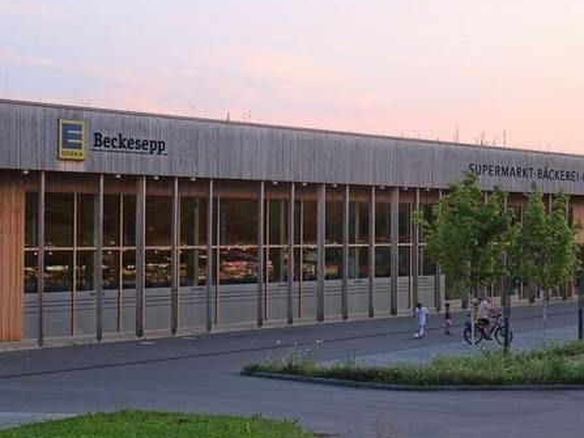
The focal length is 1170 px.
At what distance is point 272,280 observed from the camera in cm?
4520

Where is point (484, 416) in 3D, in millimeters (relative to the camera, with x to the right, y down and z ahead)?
(3421, 3515, 20683)

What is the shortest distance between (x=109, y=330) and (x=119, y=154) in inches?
230

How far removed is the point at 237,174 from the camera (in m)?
42.1

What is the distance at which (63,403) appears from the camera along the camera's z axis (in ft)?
74.1

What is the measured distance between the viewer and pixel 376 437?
17.1 m

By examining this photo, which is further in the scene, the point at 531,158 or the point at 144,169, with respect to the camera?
the point at 531,158

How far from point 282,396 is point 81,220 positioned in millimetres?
16082

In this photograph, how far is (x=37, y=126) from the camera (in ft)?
116

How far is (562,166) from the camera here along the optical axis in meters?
60.5

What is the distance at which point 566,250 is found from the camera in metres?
36.2

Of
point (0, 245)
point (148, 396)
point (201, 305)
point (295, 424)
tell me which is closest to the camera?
point (295, 424)

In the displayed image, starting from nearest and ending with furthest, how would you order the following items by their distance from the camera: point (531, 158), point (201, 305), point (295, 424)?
point (295, 424) < point (201, 305) < point (531, 158)

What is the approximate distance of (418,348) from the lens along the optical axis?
34.8 meters

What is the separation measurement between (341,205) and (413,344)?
1243 centimetres

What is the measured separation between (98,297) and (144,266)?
2586 mm

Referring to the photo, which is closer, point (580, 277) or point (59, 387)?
point (59, 387)

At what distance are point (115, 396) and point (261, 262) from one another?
20.7 meters

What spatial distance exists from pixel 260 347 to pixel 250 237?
8910mm

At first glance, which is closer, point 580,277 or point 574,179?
point 580,277

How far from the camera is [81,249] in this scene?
37812 mm

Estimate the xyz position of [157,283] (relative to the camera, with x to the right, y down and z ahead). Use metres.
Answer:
(-4.63, 2.20, 40.34)

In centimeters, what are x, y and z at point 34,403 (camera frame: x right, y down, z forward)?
(-495, 354, 2265)
